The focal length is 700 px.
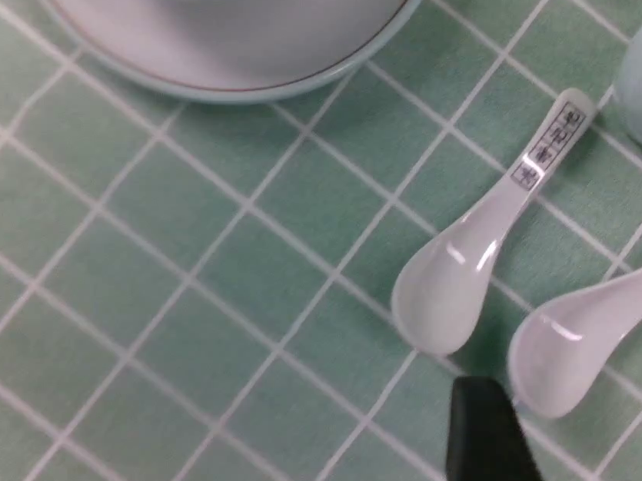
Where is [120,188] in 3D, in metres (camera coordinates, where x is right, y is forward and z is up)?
(-0.084, 0.295, 0.022)

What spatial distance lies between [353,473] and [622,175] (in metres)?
0.18

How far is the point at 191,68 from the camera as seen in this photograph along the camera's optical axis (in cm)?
28.4

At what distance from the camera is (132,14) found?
287mm

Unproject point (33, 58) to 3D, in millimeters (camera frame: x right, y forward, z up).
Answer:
(-120, 297, 76)

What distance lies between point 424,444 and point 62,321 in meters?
0.16

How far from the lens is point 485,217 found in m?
0.30

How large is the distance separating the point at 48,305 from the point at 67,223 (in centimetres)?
3.5

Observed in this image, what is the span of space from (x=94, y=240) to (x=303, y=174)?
9.1 centimetres

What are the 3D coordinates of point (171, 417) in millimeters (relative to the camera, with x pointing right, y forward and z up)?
(-62, 293, -74)

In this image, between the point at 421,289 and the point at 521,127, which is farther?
the point at 521,127

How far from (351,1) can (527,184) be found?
4.24 inches

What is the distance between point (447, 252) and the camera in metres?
0.29

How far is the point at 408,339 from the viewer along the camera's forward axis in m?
0.28

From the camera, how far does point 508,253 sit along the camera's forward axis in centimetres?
30.5

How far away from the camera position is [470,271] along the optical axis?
29.2cm

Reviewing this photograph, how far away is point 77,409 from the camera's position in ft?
0.95

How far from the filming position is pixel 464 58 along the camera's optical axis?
1.011 ft

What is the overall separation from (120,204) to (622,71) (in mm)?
215
